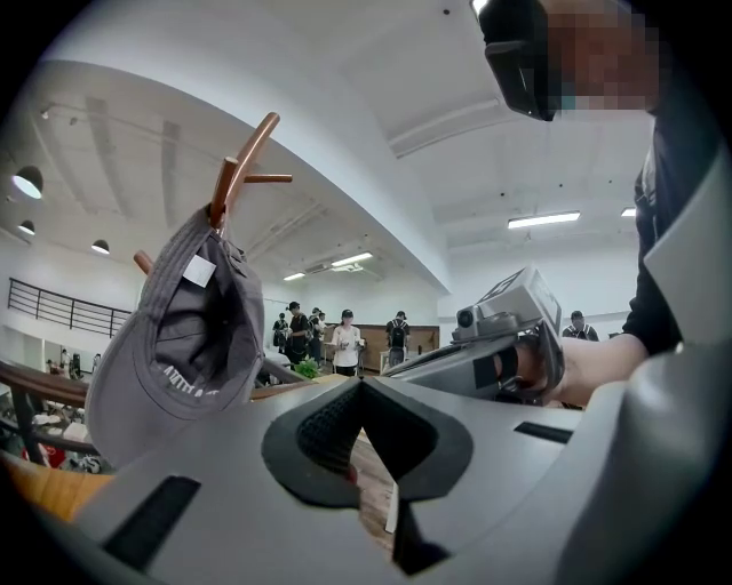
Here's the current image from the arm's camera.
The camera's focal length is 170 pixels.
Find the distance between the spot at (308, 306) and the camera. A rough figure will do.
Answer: Roughly 6.2 metres.
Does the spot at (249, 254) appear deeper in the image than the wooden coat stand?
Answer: yes
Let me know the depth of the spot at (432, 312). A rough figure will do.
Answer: I'd say 4.0 metres.
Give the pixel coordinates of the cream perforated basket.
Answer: I don't see any cream perforated basket in this image.
